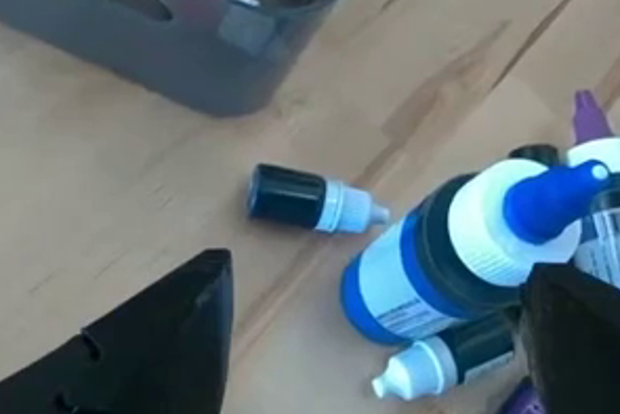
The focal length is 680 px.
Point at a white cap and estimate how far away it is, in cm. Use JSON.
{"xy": [421, 375], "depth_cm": 22.2}
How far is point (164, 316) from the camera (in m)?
0.078
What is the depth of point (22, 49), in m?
0.241
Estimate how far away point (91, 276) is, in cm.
21.8
